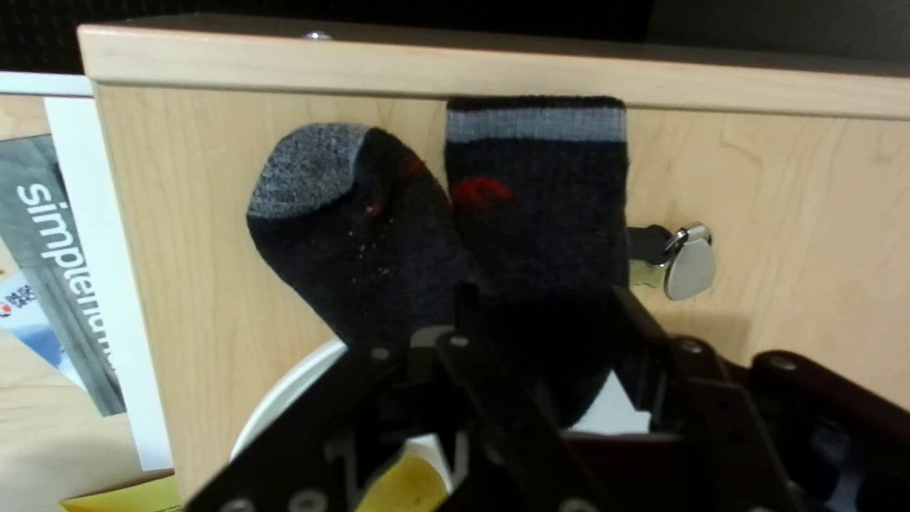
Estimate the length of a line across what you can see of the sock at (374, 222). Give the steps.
Physical size: about 7.2 cm
Edges: (300, 296), (428, 170)
Size in the image = sqrt((428 - 300)^2 + (296 - 170)^2) = 180 px
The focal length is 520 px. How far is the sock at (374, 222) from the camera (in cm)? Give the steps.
Depth = focal length * physical size / size in the image = 520 * 7.2 / 180 = 20.8 cm
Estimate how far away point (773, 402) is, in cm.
11.7
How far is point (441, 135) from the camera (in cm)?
22.4
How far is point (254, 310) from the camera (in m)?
0.241
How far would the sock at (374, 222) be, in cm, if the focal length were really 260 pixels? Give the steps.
Depth = focal length * physical size / size in the image = 260 * 7.2 / 180 = 10.4 cm
